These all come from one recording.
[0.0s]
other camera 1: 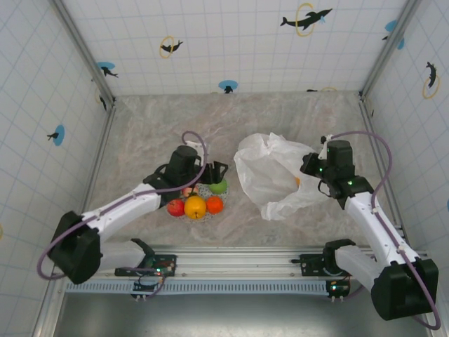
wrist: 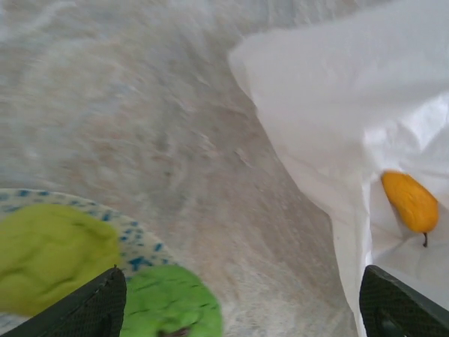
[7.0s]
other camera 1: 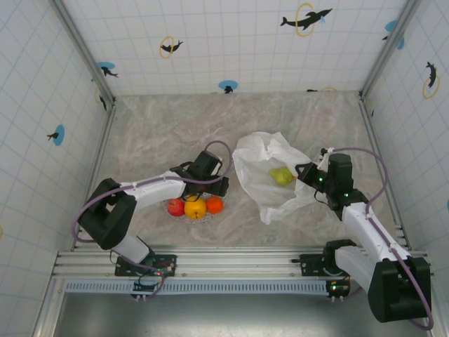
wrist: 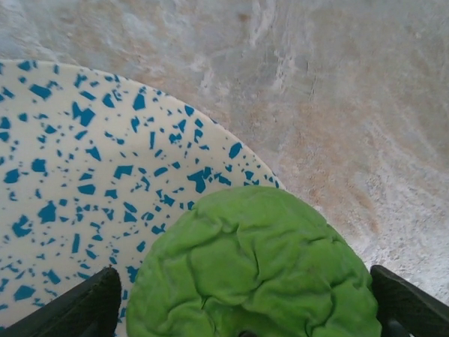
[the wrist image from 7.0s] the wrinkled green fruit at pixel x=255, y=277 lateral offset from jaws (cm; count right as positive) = 0.3
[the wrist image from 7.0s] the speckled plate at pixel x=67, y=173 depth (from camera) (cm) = 11.7
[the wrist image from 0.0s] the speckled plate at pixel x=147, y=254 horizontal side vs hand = left
